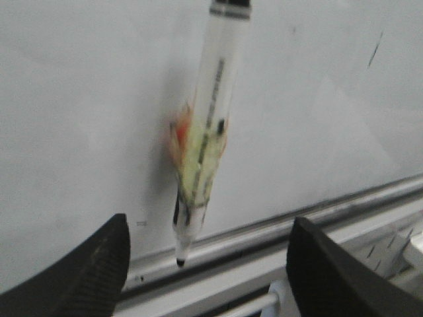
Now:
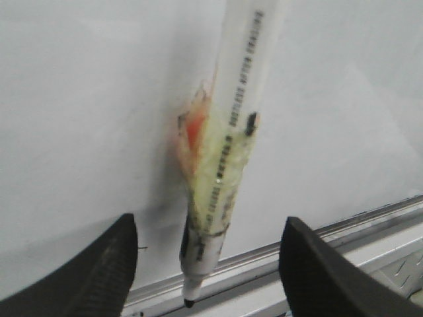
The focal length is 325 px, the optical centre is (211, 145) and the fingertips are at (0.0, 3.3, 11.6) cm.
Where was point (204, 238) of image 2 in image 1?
[190, 209]
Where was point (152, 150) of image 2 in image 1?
[151, 148]
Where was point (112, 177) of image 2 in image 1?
[122, 168]
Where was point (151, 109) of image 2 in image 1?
[150, 119]
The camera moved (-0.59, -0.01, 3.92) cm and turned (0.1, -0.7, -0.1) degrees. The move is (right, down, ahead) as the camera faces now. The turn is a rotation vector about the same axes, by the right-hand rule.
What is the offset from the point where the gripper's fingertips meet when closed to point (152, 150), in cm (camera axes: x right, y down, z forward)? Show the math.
Match in image 1: (151, 148)
Lens distortion: small
Corrected for the turn = (151, 148) rotated by (-0.1, 0.7, 0.1) degrees = (155, 148)
Parallax in x = 155 − 152 = 3 px, too small to triangulate
Estimated depth ≈ 10.4 cm
Right of the camera = (x − centre x) × depth / focal length = (152 − 211) × 10.4 / 325 = -1.9 cm
Down from the camera = (y − centre y) × depth / focal length = (150 − 145) × 10.4 / 325 = 0.2 cm
Offset = (right, down, depth) − fingertips = (-1.9, 0.2, 10.4) − (0.0, 3.3, 11.6) = (-1.9, -3.1, -1.2) cm
Would closing now pinch that exact spot? no
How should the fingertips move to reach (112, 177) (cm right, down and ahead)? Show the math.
Match in image 1: (122, 168)
Lens distortion: small
Corrected for the turn = (122, 168) rotated by (-0.1, 0.7, 0.1) degrees = (126, 168)
Parallax in x = 126 − 112 = 14 px
Pixels from centre = 126 − 211 = -85 px
Depth = (focal length × move right − pixels from centre × move ahead) / parallax = (325 × (-0.59) − (-85) × 3.92) / 14 = (-191.75 − (-333.2)) / 14 = 141.45 / 14 = 10.1 cm
Right of the camera = (x − centre x) × depth / focal length = (112 − 211) × 10.1 / 325 = -3.1 cm
Down from the camera = (y − centre y) × depth / focal length = (177 − 145) × 10.1 / 325 = 1.0 cm
Offset = (right, down, depth) − fingertips = (-3.1, 1.0, 10.1) − (0.0, 3.3, 11.6) = (-3.1, -2.3, -1.5) cm
Would closing now pinch that exact spot? no
